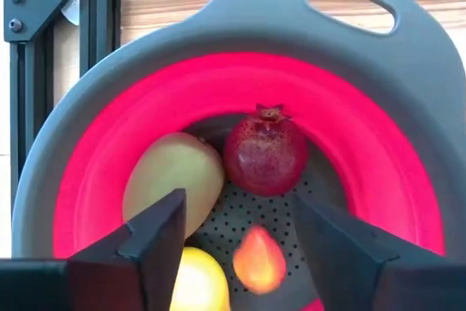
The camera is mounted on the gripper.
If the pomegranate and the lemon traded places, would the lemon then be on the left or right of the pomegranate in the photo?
Right
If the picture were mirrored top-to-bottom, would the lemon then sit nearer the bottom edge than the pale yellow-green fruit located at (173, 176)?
No
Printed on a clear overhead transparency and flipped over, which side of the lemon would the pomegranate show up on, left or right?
Left
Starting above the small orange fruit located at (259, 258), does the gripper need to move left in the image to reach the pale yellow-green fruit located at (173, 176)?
Yes
